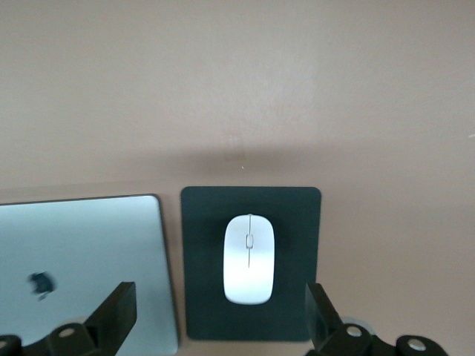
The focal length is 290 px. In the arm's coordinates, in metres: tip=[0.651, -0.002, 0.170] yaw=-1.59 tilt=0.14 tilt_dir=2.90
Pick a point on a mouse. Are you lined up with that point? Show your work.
Mouse: pixel (248, 254)
Spot straight below the gripper: (235, 201)
Offset right in the image ≈ 0.015 m
Offset up in the image ≈ -0.057 m
Image right, in the arm's axes = (cos(yaw), sin(yaw)) = (cos(-1.59), sin(-1.59)) = (-0.019, -1.000)
Image up, in the arm's axes = (-sin(yaw), cos(yaw)) = (1.000, -0.019)
Move = offset right * image right + offset up * image up = 0.015 * (-0.019, -1.000) + (-0.057) * (1.000, -0.019) = (-0.057, -0.014) m
Goal = tip + move = (0.651, -0.002) + (-0.057, -0.014) = (0.594, -0.016) m
Distance to move = sqrt((-0.057)^2 + (-0.014)^2) = 0.059 m
Lined up (within 0.02 m)? 0.059 >= 0.02, so no
